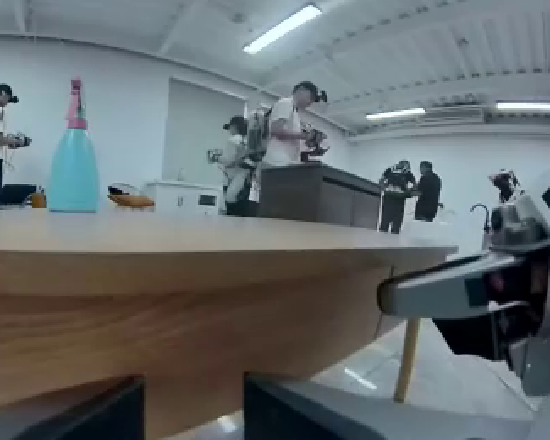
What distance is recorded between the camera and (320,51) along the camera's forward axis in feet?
11.252

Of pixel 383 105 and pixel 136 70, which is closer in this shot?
pixel 136 70

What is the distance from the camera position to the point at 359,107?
16.000 feet

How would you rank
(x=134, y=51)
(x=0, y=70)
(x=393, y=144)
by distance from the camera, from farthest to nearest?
(x=393, y=144) → (x=134, y=51) → (x=0, y=70)

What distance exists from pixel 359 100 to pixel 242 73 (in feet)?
7.348

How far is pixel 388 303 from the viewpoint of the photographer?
173 mm

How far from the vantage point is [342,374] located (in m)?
0.739

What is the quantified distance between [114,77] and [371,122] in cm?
516.4

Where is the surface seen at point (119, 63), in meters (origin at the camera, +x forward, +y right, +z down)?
(2.831, -1.947, -2.246)

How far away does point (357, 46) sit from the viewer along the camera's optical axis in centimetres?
305.1

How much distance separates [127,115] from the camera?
2.984 m

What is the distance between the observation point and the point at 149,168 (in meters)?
3.250

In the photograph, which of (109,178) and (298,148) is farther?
(109,178)

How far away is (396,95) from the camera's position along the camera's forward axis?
4385mm

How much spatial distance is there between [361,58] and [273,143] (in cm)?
272.9

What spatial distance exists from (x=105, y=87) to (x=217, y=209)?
7.505 ft

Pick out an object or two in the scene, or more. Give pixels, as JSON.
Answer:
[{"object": "drawer", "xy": [163, 339]}]

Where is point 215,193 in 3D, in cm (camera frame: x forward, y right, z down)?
(354.5, -81.4, -38.1)
